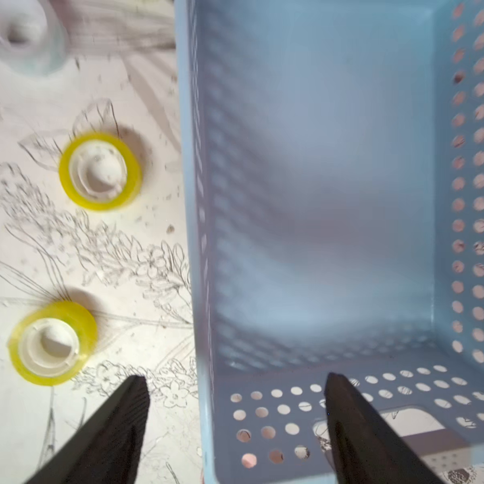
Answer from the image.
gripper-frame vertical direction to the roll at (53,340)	down
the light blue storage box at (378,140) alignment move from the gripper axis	right by 11 cm; up by 6 cm
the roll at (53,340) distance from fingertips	16 cm
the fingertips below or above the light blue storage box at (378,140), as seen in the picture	below
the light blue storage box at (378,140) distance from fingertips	21 cm
